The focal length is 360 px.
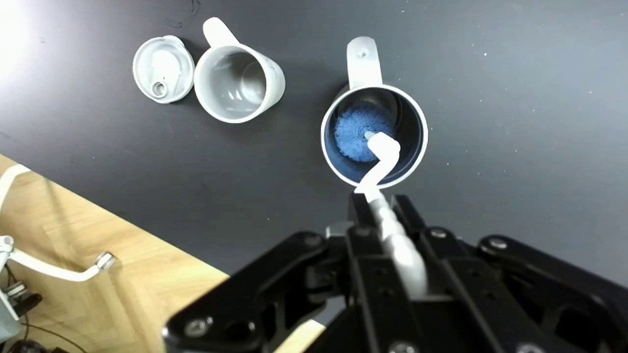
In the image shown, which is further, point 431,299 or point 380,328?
point 431,299

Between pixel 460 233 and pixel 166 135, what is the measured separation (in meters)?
0.472

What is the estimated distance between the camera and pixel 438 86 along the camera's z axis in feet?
1.602

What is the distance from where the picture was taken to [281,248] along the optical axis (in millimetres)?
116

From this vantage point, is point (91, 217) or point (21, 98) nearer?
point (21, 98)

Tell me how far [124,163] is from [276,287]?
0.560m

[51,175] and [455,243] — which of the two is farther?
[51,175]

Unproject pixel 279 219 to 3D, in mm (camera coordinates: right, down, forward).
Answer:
(-57, 66, 571)

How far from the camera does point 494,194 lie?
52.2 cm

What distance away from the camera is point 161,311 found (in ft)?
5.156

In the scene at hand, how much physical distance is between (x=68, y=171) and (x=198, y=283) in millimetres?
1031

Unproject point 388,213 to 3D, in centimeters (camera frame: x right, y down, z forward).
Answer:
(3.0, 1.5, 14.9)

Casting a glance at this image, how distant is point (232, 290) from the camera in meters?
0.095

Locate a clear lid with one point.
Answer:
(163, 69)

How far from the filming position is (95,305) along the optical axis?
160.3 cm

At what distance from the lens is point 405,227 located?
0.141 metres

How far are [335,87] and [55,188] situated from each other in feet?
4.760

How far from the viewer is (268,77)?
38.6 cm
